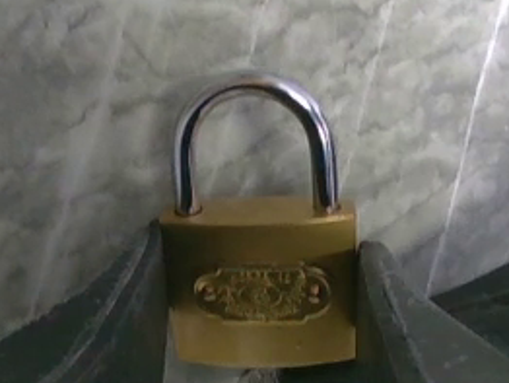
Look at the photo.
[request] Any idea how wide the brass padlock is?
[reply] 36 millimetres, roughly.
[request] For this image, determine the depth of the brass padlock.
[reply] Roughly 142 millimetres.
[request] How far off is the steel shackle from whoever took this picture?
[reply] Depth: 135 millimetres.
